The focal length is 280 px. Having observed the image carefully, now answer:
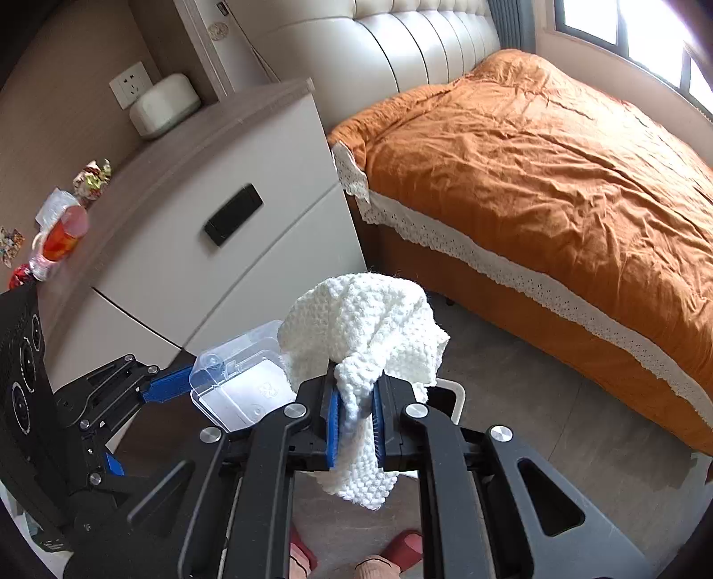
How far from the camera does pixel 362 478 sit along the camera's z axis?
0.314ft

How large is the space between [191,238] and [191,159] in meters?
0.088

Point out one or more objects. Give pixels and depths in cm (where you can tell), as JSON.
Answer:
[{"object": "rumpled orange cover", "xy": [556, 177], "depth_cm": 44.8}, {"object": "white bedside cabinet", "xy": [213, 232], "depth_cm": 26.3}, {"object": "dark recessed handle", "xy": [232, 214], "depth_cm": 27.3}, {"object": "white knitted cloth", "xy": [362, 352], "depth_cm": 9.8}, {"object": "padded cream headboard", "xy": [423, 40]}, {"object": "orange-red cup", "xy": [62, 241]}]

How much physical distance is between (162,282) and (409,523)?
2.730ft

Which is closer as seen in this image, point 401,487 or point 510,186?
point 510,186

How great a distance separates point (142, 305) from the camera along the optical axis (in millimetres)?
227

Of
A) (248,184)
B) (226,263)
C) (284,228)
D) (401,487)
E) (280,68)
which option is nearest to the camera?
(248,184)

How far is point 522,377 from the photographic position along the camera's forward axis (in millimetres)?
726

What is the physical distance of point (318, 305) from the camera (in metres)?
0.119

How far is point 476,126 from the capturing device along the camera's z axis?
0.584m

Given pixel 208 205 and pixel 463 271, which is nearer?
pixel 208 205

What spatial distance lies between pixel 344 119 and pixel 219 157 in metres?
0.455

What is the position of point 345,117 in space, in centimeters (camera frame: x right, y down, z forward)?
(-2.4, -42.4, 56.6)

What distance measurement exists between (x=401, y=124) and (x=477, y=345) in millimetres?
709

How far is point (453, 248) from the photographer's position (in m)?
0.561

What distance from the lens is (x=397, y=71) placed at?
57.6 cm

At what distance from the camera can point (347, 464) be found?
9.3cm

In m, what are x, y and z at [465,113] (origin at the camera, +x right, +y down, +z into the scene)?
(0.323, -0.526, 0.629)
